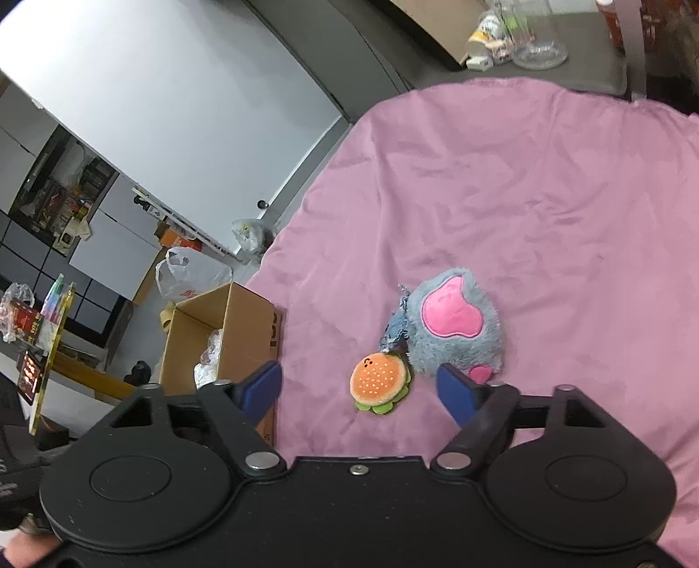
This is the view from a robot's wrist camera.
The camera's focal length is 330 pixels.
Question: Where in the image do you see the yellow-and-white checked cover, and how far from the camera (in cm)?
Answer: not in this picture

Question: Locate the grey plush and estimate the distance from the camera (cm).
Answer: (454, 323), 22.6 cm

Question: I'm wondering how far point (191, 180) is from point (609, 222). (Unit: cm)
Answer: 139.7

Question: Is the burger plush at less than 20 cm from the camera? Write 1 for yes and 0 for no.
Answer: 0

